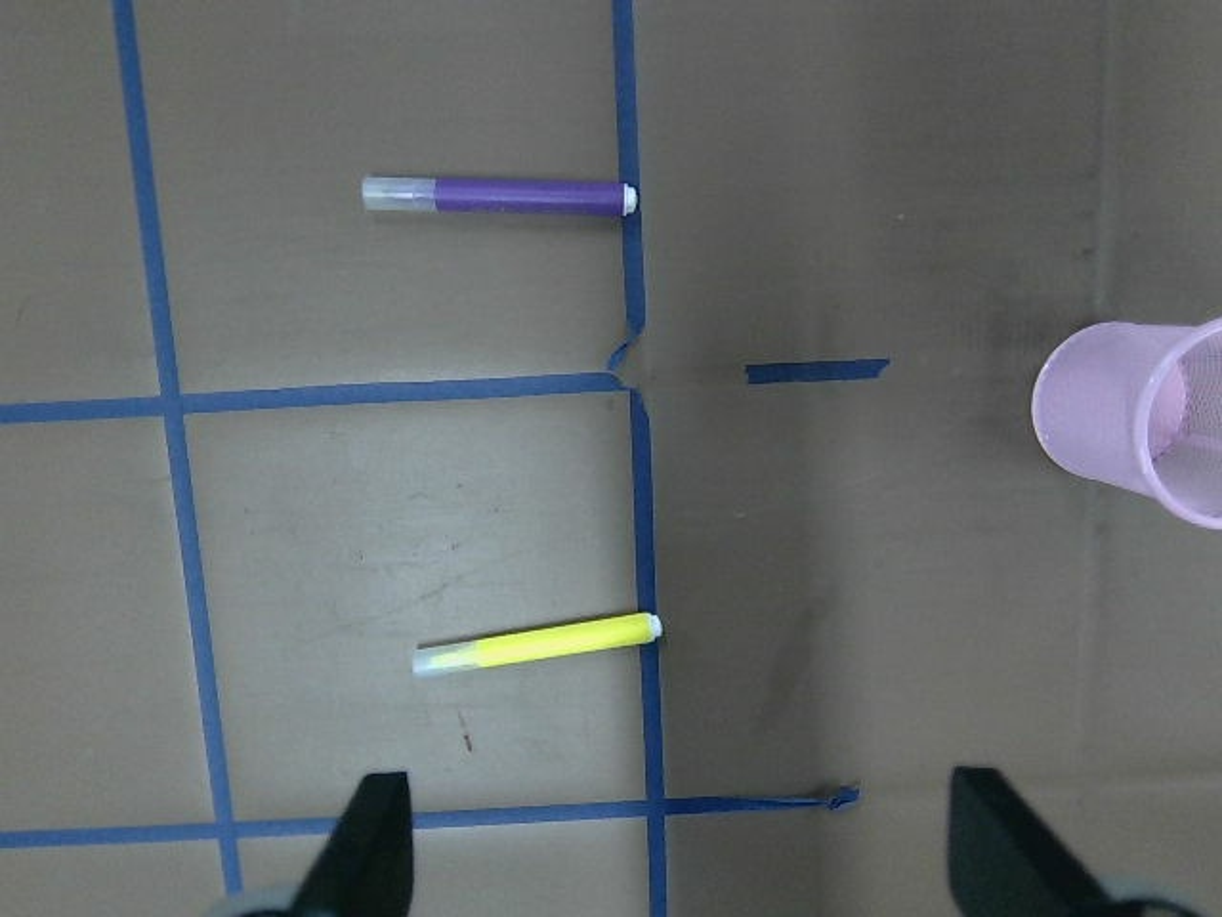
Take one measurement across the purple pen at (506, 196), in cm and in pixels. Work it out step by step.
Physical size ~ 13.4 cm
Endpoints: (363, 192), (636, 200)
Size in pixels = sqrt((636 - 363)**2 + (200 - 192)**2) = 273 px
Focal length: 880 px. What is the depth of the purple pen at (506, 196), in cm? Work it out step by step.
Distance = focal length * physical size / size in pixels = 880 * 13.4 / 273 = 43.2 cm
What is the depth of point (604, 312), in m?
0.449
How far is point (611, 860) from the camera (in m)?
0.496
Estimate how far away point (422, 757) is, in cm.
48.4
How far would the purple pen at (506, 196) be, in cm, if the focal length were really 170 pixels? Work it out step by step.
Distance = focal length * physical size / size in pixels = 170 * 13.4 / 273 = 8.3 cm
